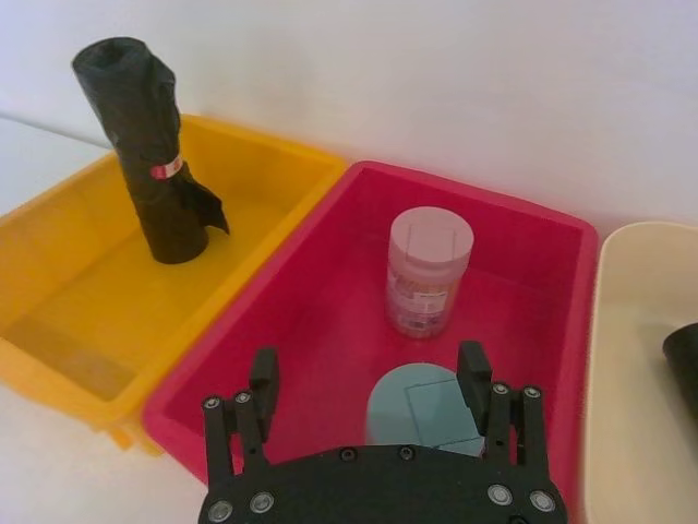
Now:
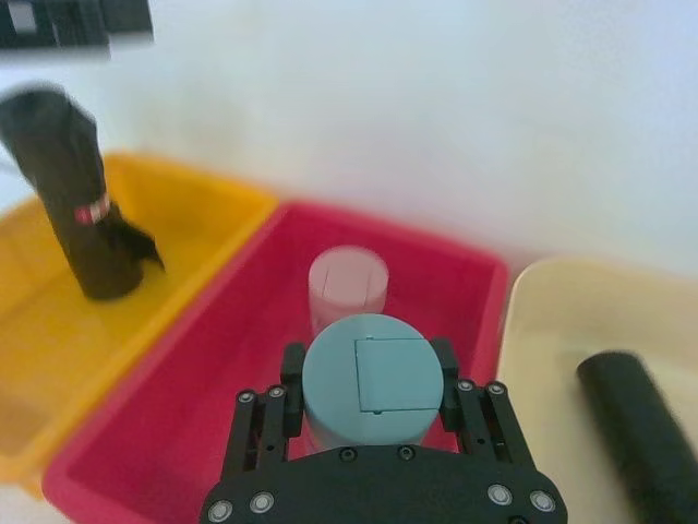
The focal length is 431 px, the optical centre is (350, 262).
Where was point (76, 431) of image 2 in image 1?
[166, 378]
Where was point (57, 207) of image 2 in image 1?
[134, 162]
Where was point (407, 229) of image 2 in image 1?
[485, 191]
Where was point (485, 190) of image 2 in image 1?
[573, 149]
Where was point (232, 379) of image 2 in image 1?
[304, 341]
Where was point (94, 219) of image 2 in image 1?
[168, 176]
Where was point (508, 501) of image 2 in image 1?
on the gripper
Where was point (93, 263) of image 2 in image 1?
[164, 222]
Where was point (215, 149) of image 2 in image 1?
[281, 111]
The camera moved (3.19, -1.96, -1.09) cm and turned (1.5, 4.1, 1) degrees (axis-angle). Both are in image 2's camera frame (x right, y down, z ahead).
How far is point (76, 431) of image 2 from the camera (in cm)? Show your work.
Match in image 1: (166, 378)
Lens distortion: small
Without the rotation = (166, 378) rotated by (-1.5, -4.1, -1) degrees = (129, 398)
Parallax in x = 129 - 76 = 53 px
Pixels from centre = 129 - 350 = -221 px
Depth = (focal length × move right - pixels from centre × move ahead) / parallax = (431 × 3.19 - (-221) × (-1.09)) / 53 = (1374.89 - 240.89) / 53 = 1134 / 53 = 21.4 cm
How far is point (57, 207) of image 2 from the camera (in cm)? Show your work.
Match in image 1: (134, 162)
Lens distortion: small
Without the rotation = (134, 162) rotated by (-1.5, -4.1, -1) degrees = (94, 174)
Parallax in x = 94 - 57 = 37 px
Pixels from centre = 94 - 350 = -256 px
Depth = (focal length × move right - pixels from centre × move ahead) / parallax = (431 × 3.19 - (-256) × (-1.09)) / 37 = (1374.89 - 279.04) / 37 = 1095.85 / 37 = 29.6 cm
